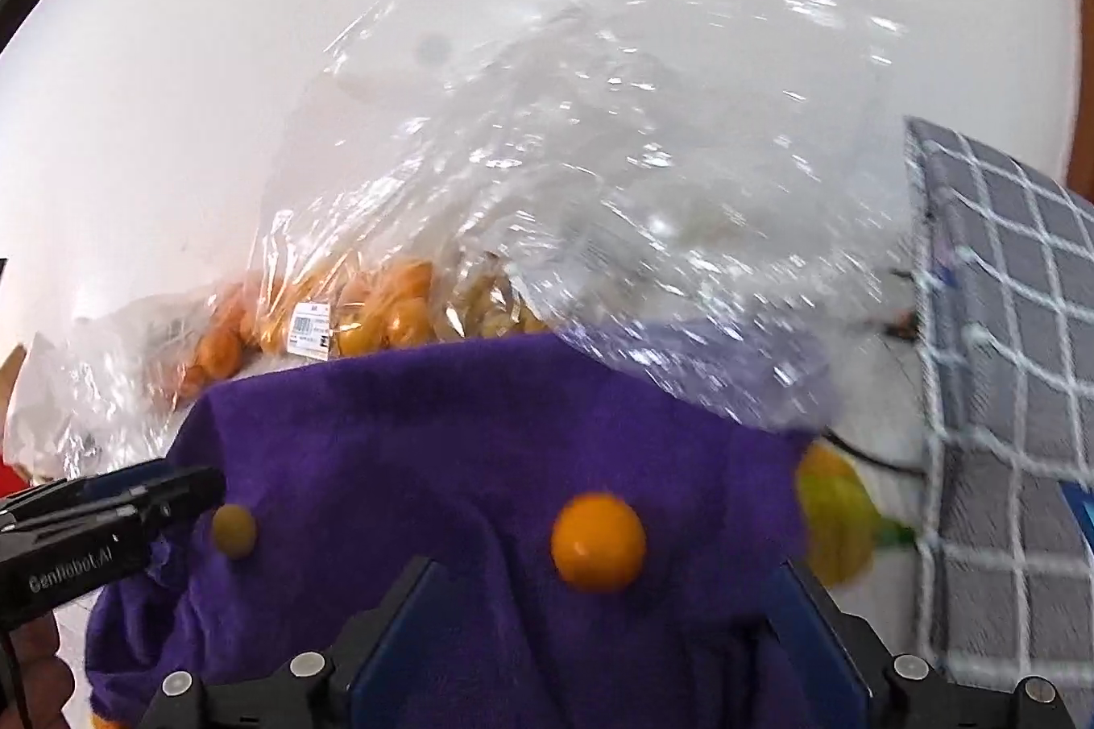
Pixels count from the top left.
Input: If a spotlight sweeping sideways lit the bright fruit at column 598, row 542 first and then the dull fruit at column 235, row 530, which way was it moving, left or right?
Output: Left
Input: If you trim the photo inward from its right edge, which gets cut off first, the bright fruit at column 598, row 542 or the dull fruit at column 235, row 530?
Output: The bright fruit
